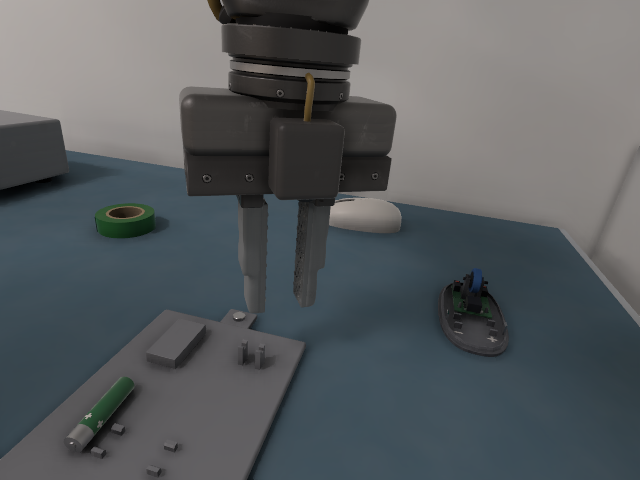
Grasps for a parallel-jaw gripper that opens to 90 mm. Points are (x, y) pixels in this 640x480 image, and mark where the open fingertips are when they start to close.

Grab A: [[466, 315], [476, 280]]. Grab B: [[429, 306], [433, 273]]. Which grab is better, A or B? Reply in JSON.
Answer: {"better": "A", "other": "misses"}

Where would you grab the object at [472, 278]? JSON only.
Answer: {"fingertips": [[444, 285], [496, 297]]}

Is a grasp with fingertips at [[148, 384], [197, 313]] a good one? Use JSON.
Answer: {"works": true}

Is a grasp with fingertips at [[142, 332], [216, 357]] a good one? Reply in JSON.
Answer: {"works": true}

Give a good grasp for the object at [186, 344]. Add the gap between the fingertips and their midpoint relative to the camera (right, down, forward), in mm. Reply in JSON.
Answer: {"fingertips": [[149, 337], [207, 352]], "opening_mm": 46, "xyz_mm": [-101, 74, 276]}

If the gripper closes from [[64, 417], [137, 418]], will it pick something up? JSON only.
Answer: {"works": true}

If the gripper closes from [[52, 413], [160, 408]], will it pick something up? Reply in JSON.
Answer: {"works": true}

